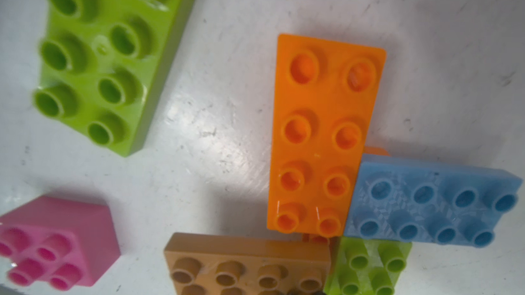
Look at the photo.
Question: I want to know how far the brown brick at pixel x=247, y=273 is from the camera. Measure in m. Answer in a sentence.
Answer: The distance between the lens and the brown brick at pixel x=247, y=273 is 0.091 m.

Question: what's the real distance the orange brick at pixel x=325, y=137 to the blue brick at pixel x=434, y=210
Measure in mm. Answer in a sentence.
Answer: Going straight from the orange brick at pixel x=325, y=137 to the blue brick at pixel x=434, y=210 covers 54 mm.

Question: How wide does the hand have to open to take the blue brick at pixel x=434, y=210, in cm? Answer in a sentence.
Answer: To fit around the blue brick at pixel x=434, y=210, the fingers should spread 3.2 cm.

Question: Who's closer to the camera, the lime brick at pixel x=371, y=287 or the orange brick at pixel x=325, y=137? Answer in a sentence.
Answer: Of the lime brick at pixel x=371, y=287 and the orange brick at pixel x=325, y=137, nearest the camera position is the orange brick.

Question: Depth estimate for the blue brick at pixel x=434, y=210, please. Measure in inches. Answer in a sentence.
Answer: Measured from the camera, the blue brick at pixel x=434, y=210 is 3.4 in away.

